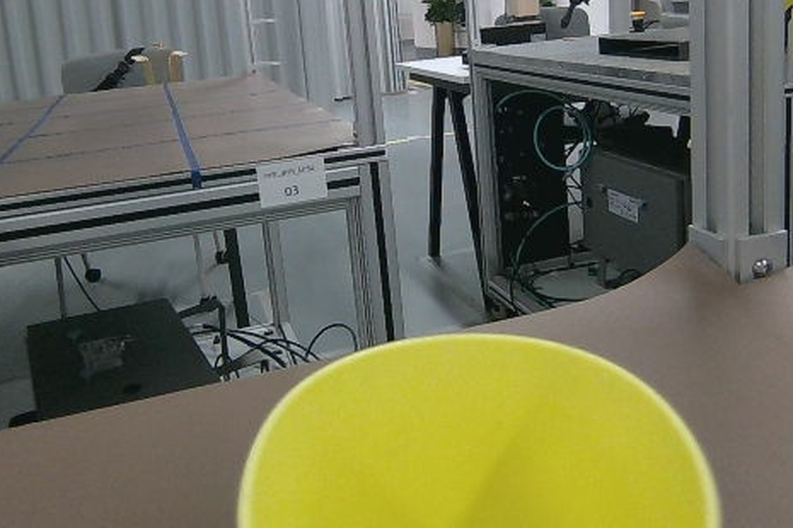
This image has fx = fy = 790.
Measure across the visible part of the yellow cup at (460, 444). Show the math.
Actual span ≈ 9.0 cm
Endpoints: (254, 444), (696, 444)
Span in the image = 696 - 254 = 442 px
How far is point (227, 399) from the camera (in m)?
0.319
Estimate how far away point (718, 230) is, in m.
0.378
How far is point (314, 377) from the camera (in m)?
0.185
